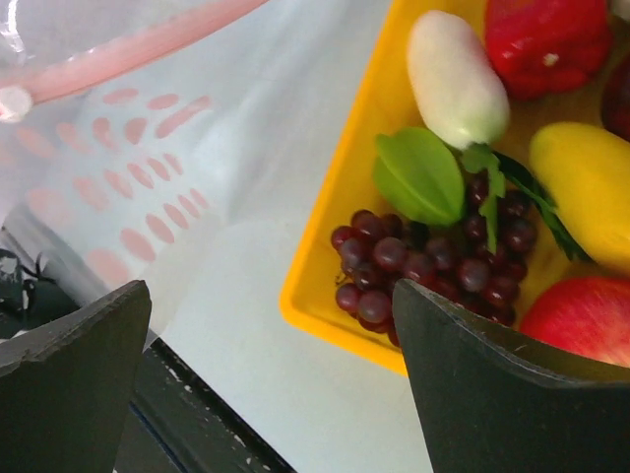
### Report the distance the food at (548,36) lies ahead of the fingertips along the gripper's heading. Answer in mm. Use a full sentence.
Counting only the direction the gripper points, the food at (548,36) is ahead of the jaw tips by 182 millimetres.

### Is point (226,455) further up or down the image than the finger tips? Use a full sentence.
Point (226,455) is further down in the image.

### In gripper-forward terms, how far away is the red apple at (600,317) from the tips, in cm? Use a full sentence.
In the pointing direction, the distance still to close between the jaws and the red apple at (600,317) is 1.4 centimetres.

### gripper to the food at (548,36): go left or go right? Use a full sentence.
Relative to the end effector, the food at (548,36) falls on the right.

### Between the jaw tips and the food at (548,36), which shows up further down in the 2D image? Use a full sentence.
In the 2D image, the jaw tips appear further down.

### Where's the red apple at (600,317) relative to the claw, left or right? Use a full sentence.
With the gripper as reference, the red apple at (600,317) sits to the right.

